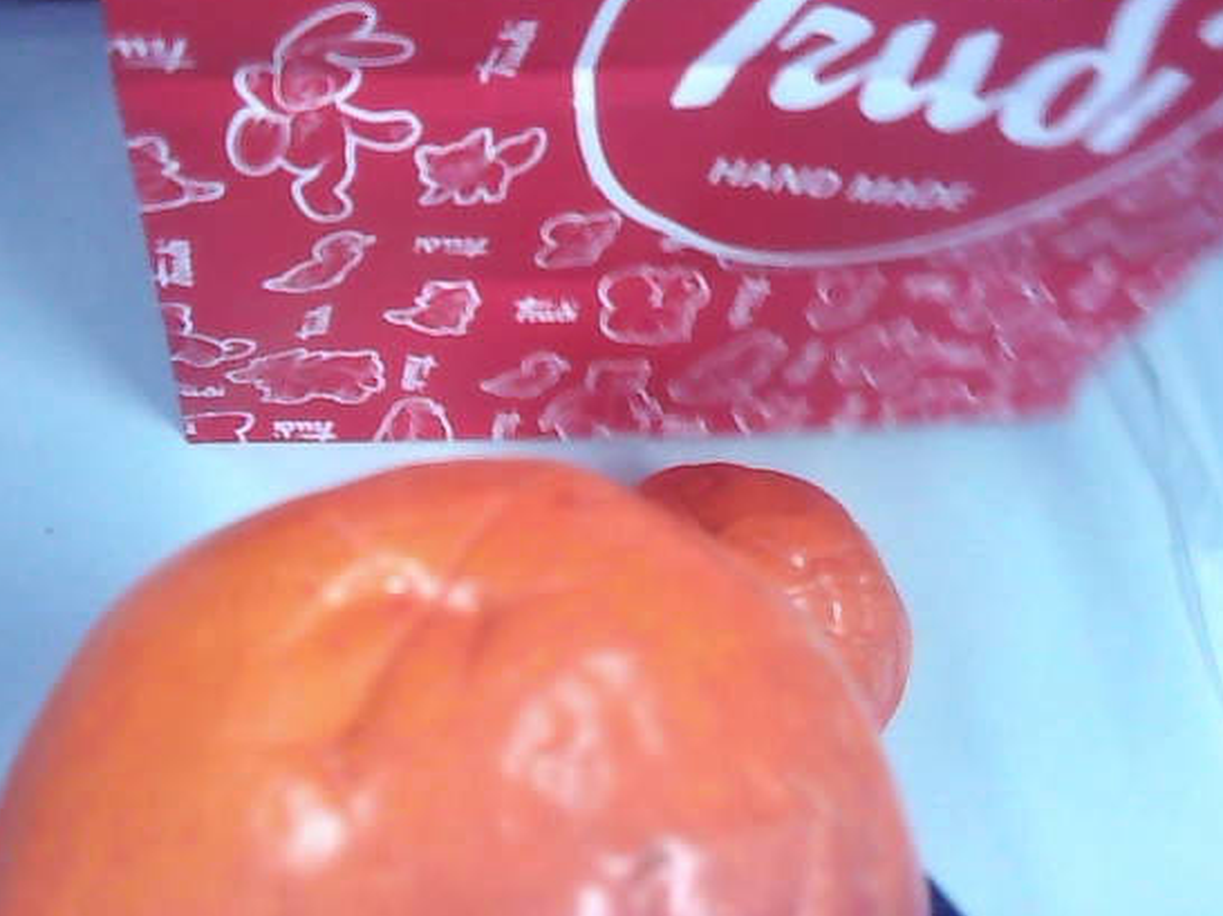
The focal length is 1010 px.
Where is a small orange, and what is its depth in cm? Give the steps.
Position in the image: (803, 561)
Opposite edges: (706, 464), (911, 665)
Size in pixels = √((911 - 706)² + (665 - 464)²) = 287 px
True size ≈ 6.3 cm
Distance = focal length · true size / size in pixels = 1010 · 6.3 / 287 = 22.2 cm
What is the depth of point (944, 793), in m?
0.27
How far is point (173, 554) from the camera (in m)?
0.23
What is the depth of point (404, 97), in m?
0.15
